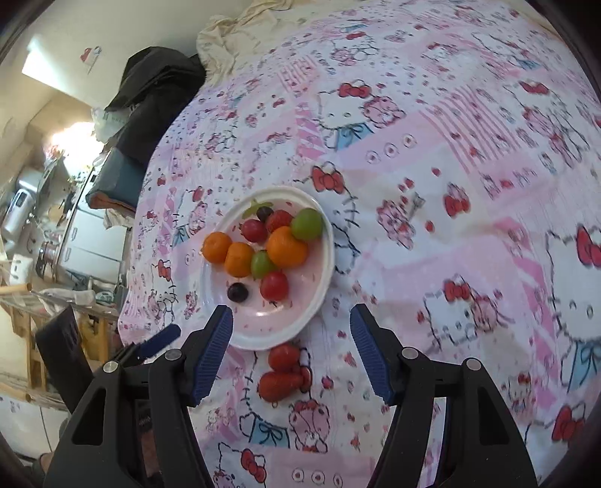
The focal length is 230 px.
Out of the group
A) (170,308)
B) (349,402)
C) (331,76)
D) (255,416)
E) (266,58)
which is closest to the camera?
(349,402)

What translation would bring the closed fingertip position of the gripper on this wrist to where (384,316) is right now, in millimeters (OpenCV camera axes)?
(77, 20, 48)

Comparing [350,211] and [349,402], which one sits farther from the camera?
[350,211]

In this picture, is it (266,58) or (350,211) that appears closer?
(350,211)

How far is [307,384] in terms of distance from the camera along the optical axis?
0.20m

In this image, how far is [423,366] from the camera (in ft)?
0.22

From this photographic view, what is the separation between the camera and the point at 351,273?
0.21 metres

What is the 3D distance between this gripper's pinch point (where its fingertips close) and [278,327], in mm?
120

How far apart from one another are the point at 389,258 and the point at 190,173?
432mm

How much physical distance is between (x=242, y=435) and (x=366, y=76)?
501mm

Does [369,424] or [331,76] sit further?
[331,76]

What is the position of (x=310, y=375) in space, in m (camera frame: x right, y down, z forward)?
(0.018, 0.121, 0.200)

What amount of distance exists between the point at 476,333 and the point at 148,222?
1.900 feet

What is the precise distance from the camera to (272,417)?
0.647 ft

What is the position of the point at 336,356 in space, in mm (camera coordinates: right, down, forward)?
(42, 99, 197)

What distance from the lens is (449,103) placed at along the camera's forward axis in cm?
17.1

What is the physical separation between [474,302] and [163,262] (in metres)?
0.45

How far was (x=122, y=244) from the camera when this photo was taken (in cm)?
219.8

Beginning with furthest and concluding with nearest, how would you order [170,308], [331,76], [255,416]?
1. [170,308]
2. [331,76]
3. [255,416]

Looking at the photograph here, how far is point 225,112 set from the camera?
47.6 cm

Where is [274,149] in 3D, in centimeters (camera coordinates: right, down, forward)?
(-2.5, -15.2, 32.8)

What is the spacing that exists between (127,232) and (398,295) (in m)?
2.96

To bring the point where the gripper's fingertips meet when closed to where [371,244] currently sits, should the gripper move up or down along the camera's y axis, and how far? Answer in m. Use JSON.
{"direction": "up", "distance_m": 0.042}

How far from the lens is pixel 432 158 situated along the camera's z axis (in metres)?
0.18

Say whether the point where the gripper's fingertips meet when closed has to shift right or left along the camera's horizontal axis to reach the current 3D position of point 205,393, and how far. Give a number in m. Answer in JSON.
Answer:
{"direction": "left", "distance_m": 0.031}

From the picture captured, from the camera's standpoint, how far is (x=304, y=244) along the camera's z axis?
23.9 cm

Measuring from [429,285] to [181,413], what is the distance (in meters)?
0.18
